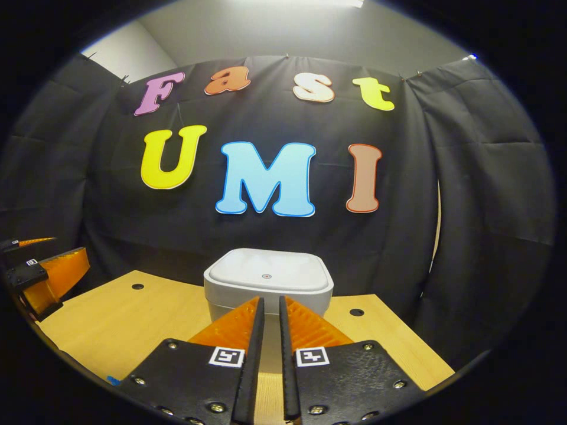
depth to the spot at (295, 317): 4.2 inches
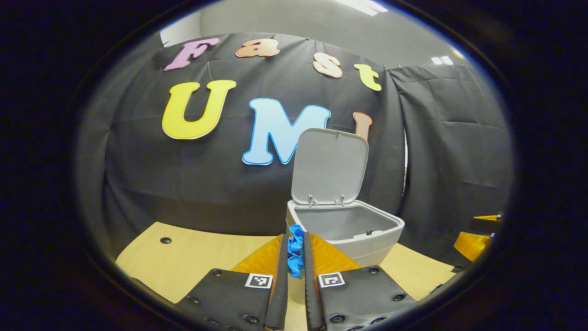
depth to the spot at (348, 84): 25.4 inches
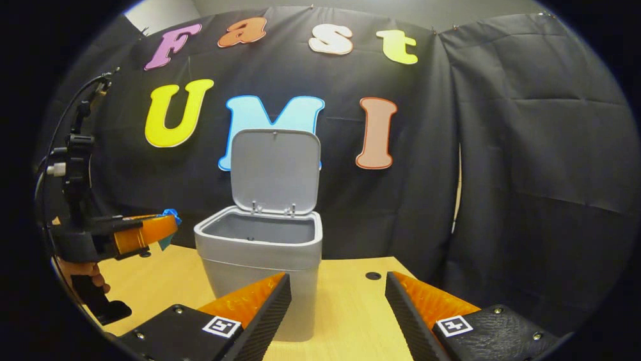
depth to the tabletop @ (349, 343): 10.9 inches
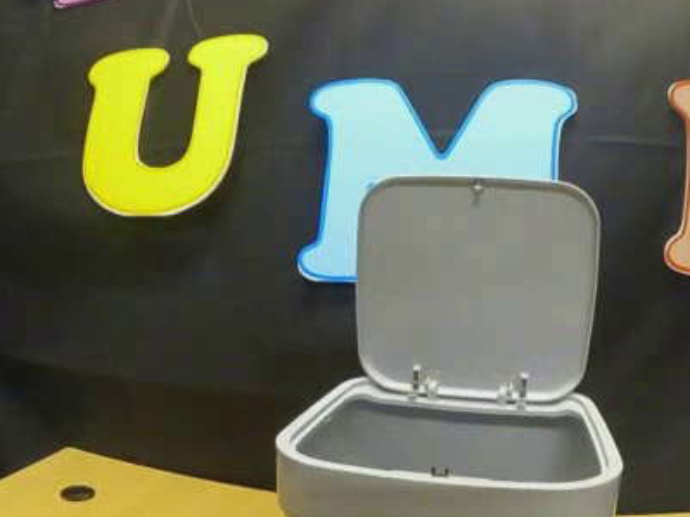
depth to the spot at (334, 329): 27.9 inches
